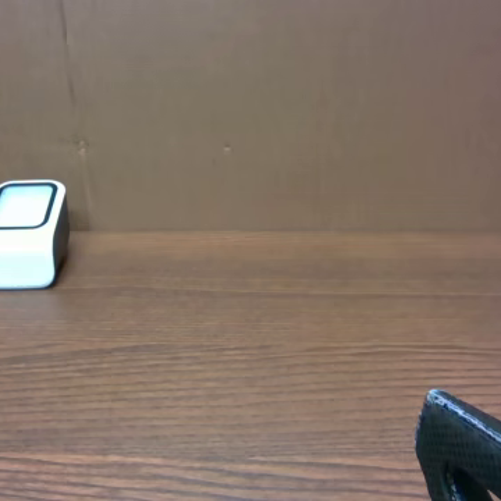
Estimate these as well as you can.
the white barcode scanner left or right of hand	Left.
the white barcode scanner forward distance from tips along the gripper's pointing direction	38.3 cm.
